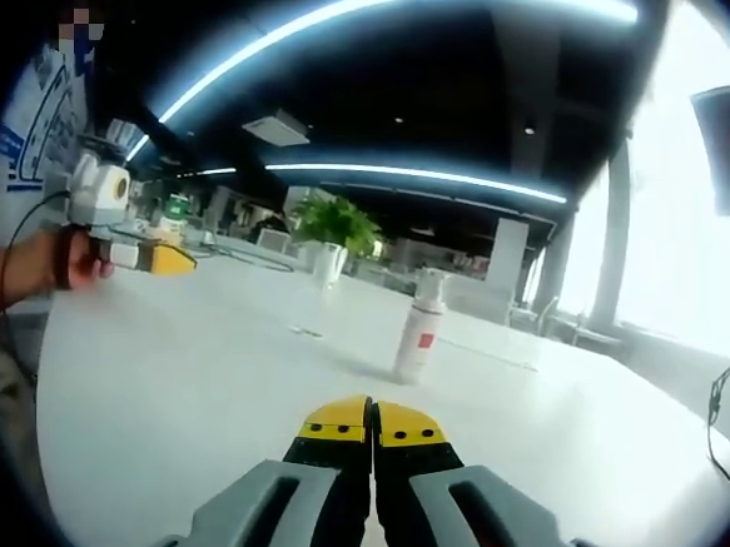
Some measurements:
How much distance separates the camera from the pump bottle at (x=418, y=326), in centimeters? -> 25.7
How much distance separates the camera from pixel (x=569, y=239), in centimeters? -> 350.2
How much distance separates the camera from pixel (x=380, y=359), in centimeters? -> 31.8
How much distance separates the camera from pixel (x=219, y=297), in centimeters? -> 36.9
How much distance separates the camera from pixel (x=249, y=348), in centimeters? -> 24.2
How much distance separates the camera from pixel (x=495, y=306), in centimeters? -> 109.6
